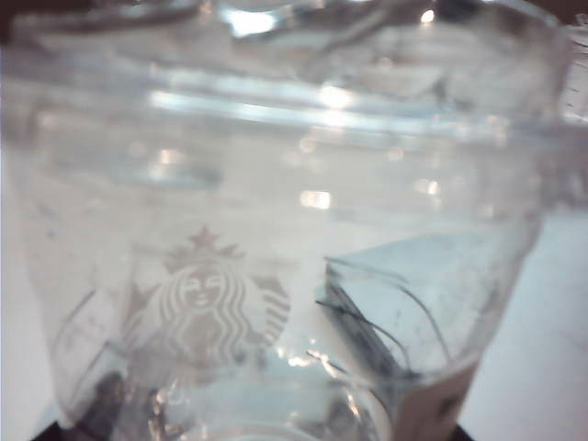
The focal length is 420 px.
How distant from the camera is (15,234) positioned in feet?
0.751

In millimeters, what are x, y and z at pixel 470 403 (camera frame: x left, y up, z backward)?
(-62, -67, -154)

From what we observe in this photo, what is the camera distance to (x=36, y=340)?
0.180 m

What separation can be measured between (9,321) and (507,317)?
224mm

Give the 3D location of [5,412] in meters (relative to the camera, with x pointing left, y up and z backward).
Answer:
(0.109, -0.071, -0.153)

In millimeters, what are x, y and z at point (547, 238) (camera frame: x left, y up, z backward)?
(-144, -10, -247)

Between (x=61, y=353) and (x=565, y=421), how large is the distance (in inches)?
7.81

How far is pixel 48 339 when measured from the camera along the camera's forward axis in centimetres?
18.1

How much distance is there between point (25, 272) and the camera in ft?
0.690

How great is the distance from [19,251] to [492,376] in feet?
0.771

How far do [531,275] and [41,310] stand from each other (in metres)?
0.241

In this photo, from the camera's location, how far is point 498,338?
0.181m

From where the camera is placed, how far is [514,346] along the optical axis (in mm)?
177

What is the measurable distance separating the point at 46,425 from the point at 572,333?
21.8 cm

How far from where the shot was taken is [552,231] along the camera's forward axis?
9.99 inches

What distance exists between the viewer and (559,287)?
8.33 inches

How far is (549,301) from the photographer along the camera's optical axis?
202mm
